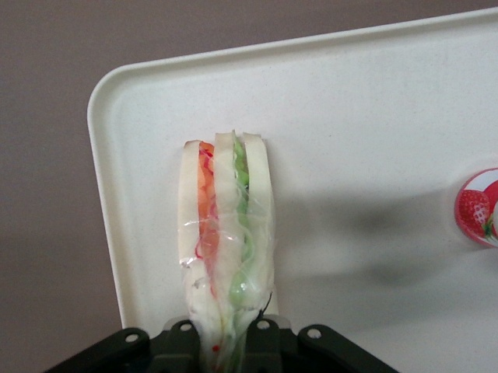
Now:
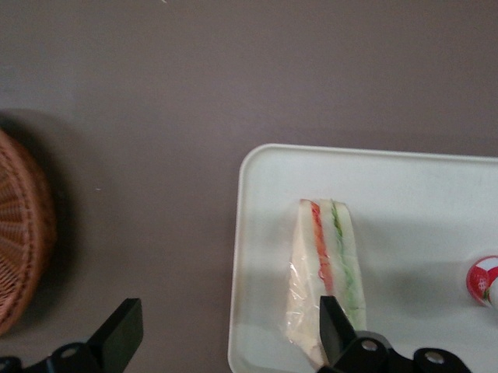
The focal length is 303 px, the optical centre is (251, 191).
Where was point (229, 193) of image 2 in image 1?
[88, 160]
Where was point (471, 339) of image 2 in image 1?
[477, 300]
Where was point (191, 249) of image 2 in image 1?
[52, 256]
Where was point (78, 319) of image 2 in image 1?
out of view
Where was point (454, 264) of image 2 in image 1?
[433, 195]
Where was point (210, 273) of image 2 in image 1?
[88, 285]
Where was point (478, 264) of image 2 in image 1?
[468, 185]
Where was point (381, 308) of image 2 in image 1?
[342, 283]
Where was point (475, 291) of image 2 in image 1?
[471, 226]
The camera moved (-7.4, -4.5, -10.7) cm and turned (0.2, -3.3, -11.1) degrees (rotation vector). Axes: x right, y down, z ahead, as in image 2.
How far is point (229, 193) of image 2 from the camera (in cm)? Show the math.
Same point in image 1: (88, 160)
Lens distortion: small
Corrected for the turn = (88, 160) rotated by (-0.2, 3.3, 11.1) degrees = (118, 134)
Parallax in x = 118 - 229 = -111 px
Pixels from centre = 118 - 251 = -133 px
Depth = (focal length · move right - pixels from centre · move ahead) / parallax = (303 · (-7.4) - (-133) · (-10.7)) / (-111) = (-2242.2 - 1423.1) / (-111) = -3665.3 / (-111) = 33.0 cm
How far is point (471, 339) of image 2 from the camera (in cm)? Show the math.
Same point in image 1: (477, 300)
Lens distortion: small
Corrected for the turn = (477, 300) rotated by (-0.2, 3.3, 11.1) degrees = (479, 351)
Parallax in y = 351 - 339 = 12 px
Pixels from centre = 351 - 191 = 160 px
Depth = (focal length · move down - pixels from centre · move ahead) / parallax = (303 · (-4.5) - 160 · (-10.7)) / 12 = (-1363.5 - (-1712)) / 12 = 348.5 / 12 = 29.0 cm
